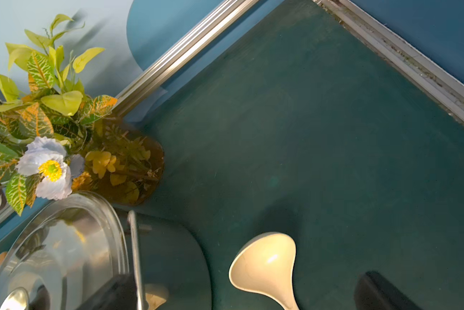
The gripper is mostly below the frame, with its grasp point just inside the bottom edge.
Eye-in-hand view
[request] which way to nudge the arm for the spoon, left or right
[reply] right
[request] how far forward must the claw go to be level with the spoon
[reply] about 15.7 cm
